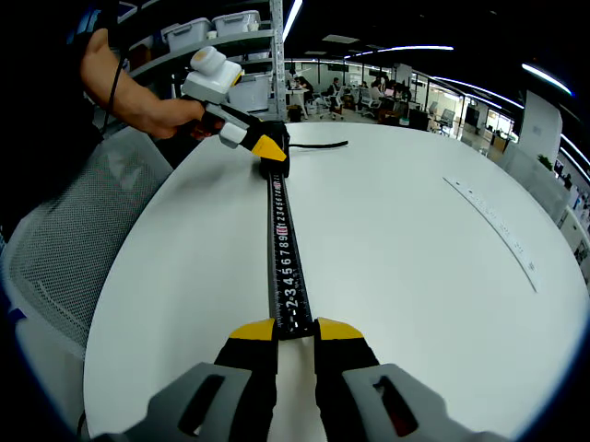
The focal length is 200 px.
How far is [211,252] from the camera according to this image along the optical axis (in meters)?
0.190

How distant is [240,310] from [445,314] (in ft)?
0.588

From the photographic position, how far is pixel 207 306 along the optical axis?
0.144 meters

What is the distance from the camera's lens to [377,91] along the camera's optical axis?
12.682 ft

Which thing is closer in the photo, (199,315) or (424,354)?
(424,354)

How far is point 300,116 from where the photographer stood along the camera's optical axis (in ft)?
13.055

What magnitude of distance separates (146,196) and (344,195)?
37.8cm

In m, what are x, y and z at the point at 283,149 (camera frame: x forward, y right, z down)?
(0.276, -0.022, -0.117)

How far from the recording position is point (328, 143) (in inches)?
17.15

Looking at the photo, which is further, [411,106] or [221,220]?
[411,106]

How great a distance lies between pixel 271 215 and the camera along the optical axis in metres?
0.207

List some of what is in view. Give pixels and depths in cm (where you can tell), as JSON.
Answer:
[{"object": "case", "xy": [277, 168], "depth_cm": 28.6}, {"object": "white power strip", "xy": [495, 224]}, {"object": "blade", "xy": [283, 257], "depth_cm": 16.3}]

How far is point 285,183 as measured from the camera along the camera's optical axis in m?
0.269

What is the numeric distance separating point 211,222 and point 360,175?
0.790ft

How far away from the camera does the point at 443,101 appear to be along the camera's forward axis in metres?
3.504

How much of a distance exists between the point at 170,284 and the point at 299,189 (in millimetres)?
207

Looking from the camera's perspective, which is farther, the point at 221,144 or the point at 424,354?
the point at 221,144

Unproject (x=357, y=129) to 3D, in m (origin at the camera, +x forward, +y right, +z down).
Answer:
(0.558, 0.192, -0.321)
